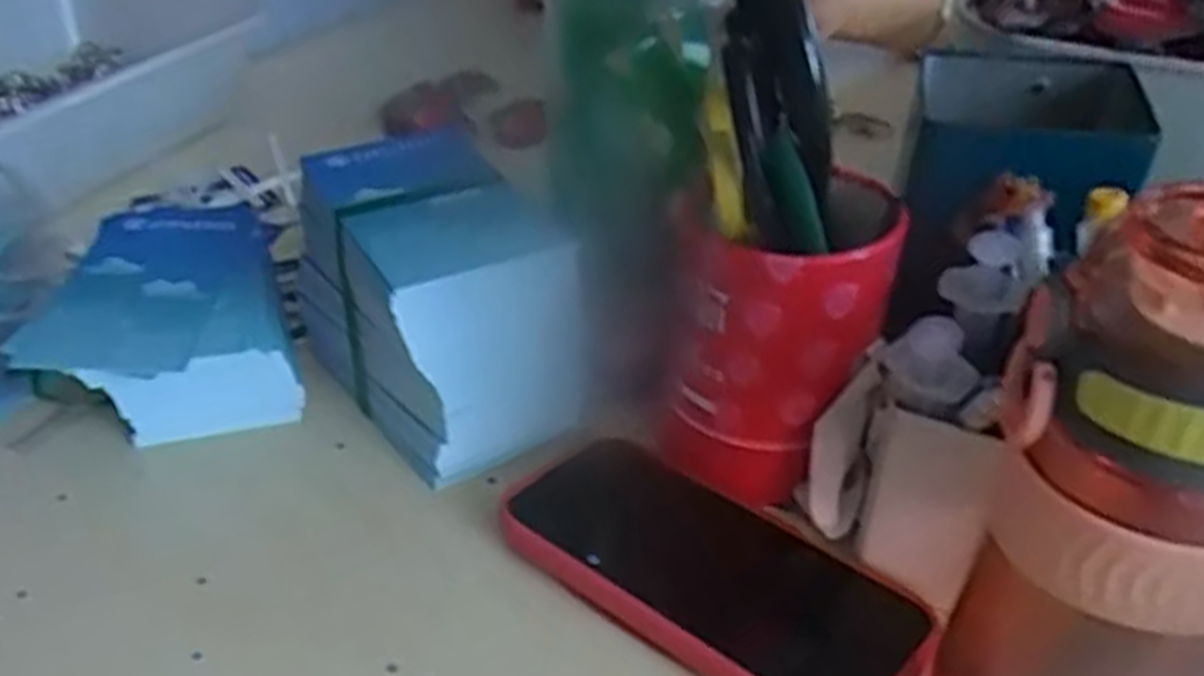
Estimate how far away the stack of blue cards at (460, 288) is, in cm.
49.8
